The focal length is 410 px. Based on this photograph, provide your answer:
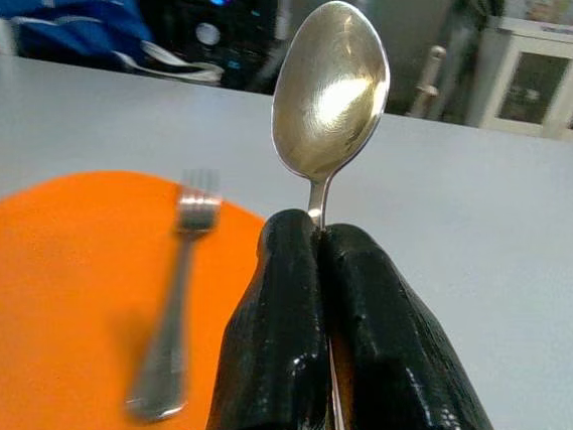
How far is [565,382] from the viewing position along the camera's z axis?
18.6 cm

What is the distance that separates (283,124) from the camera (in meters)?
0.131

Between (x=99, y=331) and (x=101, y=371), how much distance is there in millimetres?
21

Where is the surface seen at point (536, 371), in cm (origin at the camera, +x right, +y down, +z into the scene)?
(11.6, 7.2, 18.9)

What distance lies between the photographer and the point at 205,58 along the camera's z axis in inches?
34.93

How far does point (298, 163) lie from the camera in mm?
127

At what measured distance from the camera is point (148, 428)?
137 mm

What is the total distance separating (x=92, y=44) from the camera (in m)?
0.692

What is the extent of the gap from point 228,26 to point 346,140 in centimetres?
88.8

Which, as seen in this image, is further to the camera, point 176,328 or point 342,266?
point 176,328

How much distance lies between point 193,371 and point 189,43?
889mm

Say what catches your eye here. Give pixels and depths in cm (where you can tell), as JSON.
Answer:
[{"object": "silver spoon", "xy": [330, 77], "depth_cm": 12.5}, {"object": "plate", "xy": [54, 309]}]

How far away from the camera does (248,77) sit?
90.2 cm

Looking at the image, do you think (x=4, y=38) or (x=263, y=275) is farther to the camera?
(x=4, y=38)

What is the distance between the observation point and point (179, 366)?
0.517 feet

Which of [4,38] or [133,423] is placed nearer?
[133,423]

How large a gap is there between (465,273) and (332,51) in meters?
0.185

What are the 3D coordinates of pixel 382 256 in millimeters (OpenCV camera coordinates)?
(18, 8, 78)
